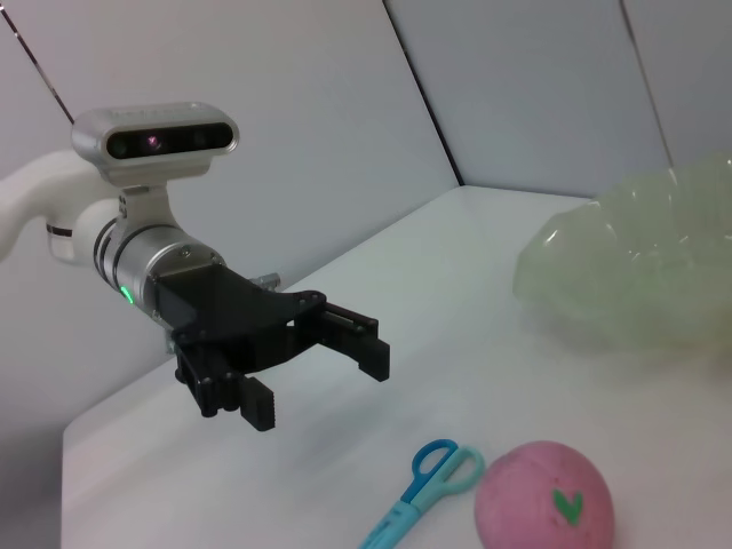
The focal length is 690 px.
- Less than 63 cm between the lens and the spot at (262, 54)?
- No
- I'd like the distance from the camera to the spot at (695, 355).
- 44 cm
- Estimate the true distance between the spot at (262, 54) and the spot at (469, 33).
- 25 cm
